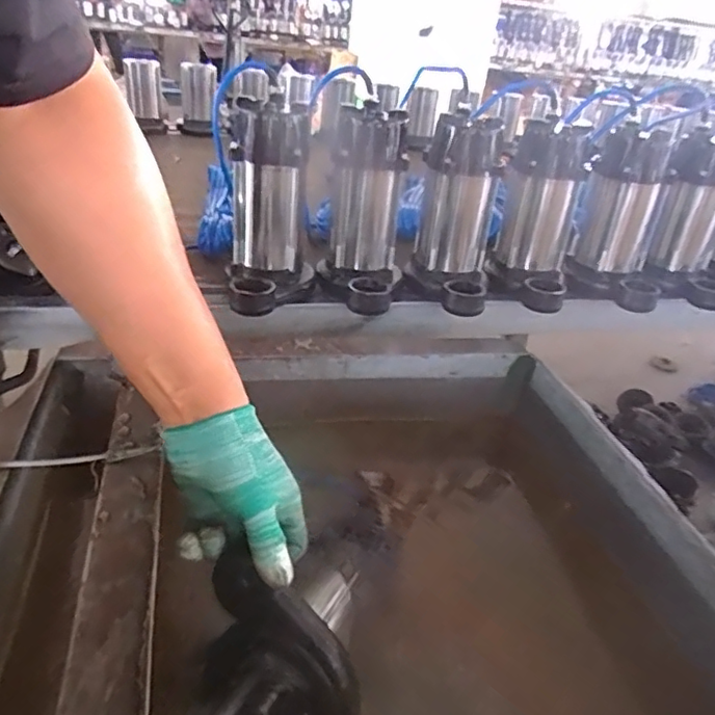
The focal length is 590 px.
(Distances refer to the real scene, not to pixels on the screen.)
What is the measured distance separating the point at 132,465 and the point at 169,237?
0.196 metres

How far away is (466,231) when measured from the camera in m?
0.798

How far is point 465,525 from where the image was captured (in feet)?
2.213

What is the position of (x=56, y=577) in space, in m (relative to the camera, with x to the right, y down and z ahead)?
(-0.317, 0.231, 0.618)

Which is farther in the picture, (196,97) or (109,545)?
(196,97)

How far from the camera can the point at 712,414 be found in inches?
75.36

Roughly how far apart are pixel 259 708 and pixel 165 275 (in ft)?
1.035

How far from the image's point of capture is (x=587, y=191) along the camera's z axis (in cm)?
86.9

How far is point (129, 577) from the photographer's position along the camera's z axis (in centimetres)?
39.3

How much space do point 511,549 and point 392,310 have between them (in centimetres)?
34.2

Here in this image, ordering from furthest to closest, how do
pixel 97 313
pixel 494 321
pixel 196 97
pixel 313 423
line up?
pixel 196 97 > pixel 494 321 > pixel 313 423 > pixel 97 313

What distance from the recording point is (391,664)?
0.545 m

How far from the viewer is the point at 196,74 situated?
4.955ft

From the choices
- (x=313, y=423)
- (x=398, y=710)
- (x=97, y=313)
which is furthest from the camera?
(x=313, y=423)

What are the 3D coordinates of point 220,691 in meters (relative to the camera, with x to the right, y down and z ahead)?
(-0.100, 0.245, 0.431)

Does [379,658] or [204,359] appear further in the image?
[379,658]

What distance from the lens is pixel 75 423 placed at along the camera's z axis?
0.674 metres

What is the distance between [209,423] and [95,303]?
110 millimetres

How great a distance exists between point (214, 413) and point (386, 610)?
11.68 inches

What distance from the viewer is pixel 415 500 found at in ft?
2.278

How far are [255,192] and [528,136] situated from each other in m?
0.383

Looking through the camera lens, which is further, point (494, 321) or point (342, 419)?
point (494, 321)

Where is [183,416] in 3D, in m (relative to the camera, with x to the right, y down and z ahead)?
(-0.125, 0.042, 0.422)
